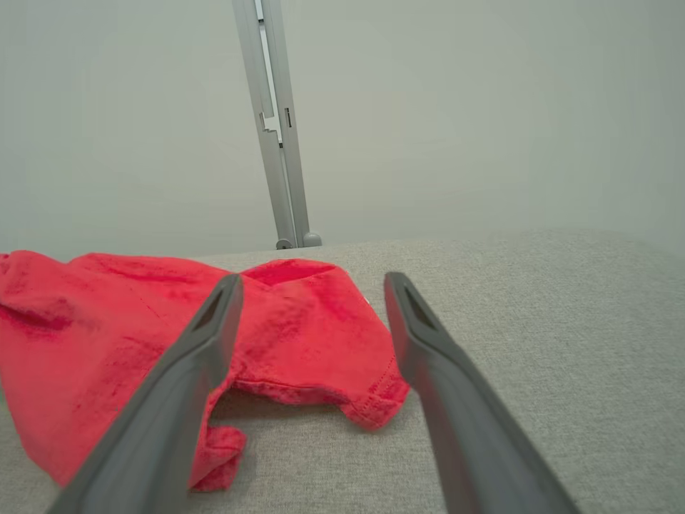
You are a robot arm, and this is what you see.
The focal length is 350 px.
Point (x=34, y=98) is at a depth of 53.0 centimeters.
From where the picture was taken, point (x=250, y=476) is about 18.8 centimeters away.
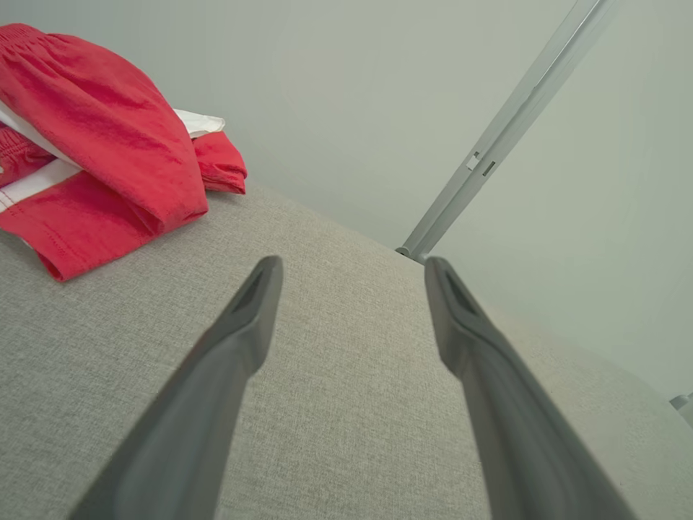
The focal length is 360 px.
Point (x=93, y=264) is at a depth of 22.1 centimeters.
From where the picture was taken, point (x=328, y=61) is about 54.8 centimeters away.
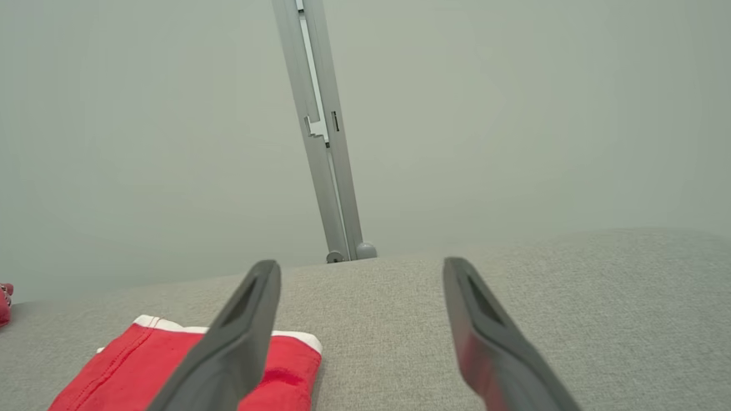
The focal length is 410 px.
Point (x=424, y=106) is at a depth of 61.6 centimeters.
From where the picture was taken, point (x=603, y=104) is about 60.8 centimeters away.
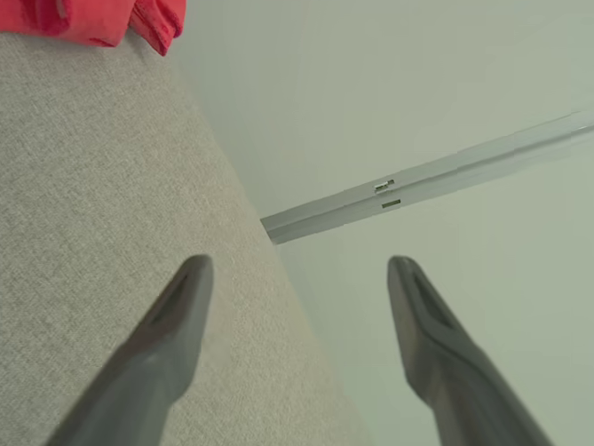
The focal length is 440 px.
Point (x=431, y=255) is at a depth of 75.8 centimeters.
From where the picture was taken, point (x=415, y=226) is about 72.9 centimeters away.
